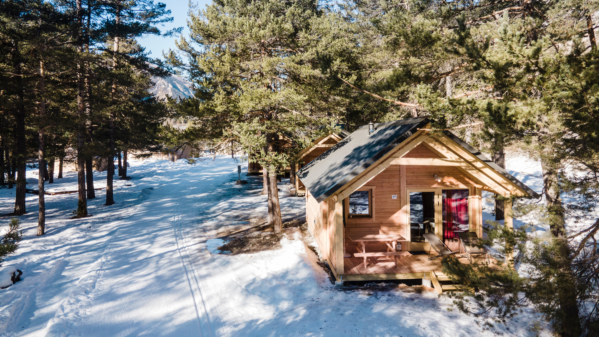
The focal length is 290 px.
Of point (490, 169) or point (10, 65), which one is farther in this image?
point (10, 65)

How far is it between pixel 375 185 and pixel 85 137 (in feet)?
53.6

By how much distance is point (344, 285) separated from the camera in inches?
292

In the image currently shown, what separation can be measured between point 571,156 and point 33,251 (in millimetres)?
14682

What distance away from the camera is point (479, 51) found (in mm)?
5652

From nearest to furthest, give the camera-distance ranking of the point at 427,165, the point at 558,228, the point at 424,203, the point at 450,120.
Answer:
the point at 558,228 < the point at 450,120 < the point at 427,165 < the point at 424,203

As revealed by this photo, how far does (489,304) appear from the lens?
4621 mm

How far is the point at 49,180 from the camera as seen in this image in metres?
28.5

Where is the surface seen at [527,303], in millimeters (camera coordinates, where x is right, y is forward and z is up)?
(3789, 4828, -2248)

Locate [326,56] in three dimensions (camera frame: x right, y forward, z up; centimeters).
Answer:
(98, 1068, 414)

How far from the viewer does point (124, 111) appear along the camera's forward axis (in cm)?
2006

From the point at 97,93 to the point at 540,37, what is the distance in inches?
803

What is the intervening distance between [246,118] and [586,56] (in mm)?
10250

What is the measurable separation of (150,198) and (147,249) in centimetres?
1165

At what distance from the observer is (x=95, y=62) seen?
14.8m

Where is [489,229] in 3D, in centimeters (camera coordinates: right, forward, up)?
(320, 488, -103)

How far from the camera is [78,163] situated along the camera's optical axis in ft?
50.0

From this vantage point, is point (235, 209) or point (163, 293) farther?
point (235, 209)

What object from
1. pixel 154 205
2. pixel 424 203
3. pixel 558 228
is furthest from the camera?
pixel 154 205

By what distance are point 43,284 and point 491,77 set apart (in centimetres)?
1190

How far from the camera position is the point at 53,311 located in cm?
645

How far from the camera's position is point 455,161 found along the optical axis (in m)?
7.23

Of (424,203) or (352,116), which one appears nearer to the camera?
(424,203)
